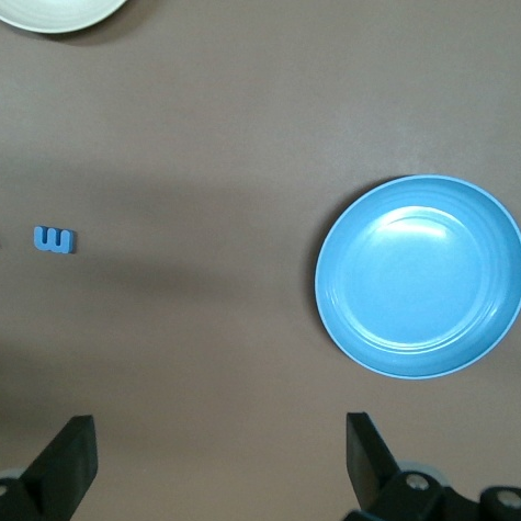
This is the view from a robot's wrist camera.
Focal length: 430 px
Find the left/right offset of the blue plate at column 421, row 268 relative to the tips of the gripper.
Right: 7.1 in
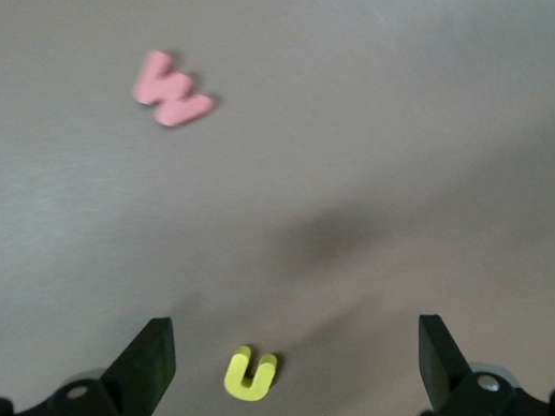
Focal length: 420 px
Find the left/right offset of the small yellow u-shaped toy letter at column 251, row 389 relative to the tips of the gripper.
Left: 1.0 in
